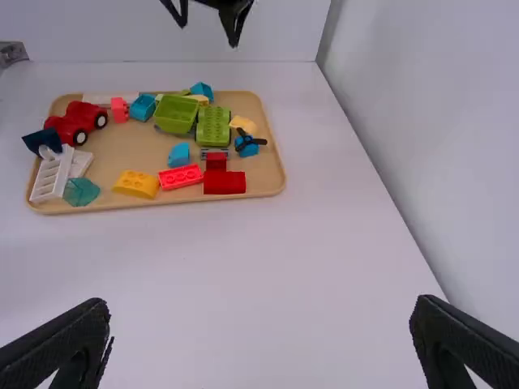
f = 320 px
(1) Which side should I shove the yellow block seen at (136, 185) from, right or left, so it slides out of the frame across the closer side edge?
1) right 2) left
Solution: 1) right
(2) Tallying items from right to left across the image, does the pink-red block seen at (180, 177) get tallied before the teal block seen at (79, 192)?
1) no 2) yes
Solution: 2) yes
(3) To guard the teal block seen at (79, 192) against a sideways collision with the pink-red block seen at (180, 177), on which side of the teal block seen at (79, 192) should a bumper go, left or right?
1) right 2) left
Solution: 1) right
